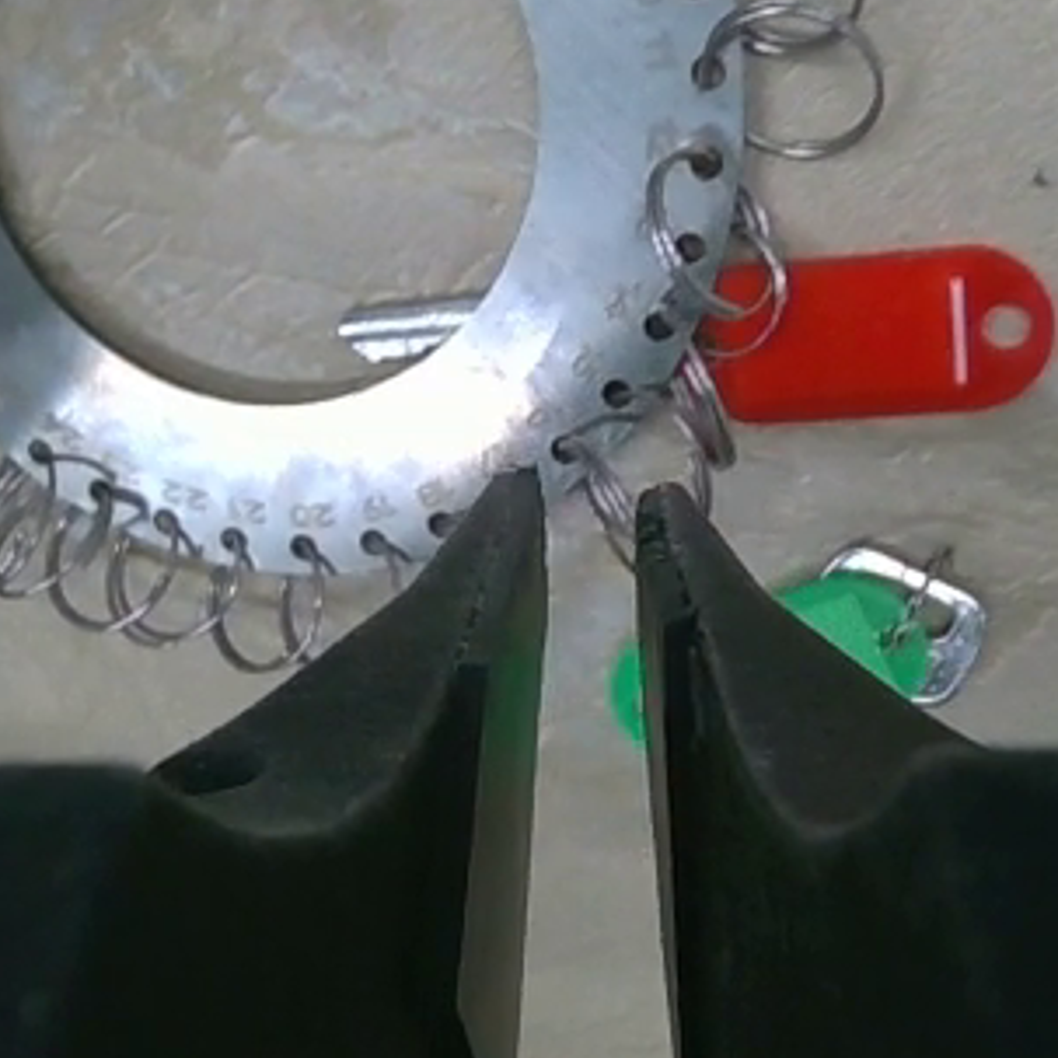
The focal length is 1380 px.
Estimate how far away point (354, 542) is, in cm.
20.7
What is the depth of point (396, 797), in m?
0.06
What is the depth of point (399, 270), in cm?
19.6
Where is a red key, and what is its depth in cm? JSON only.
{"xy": [892, 333], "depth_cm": 18.0}
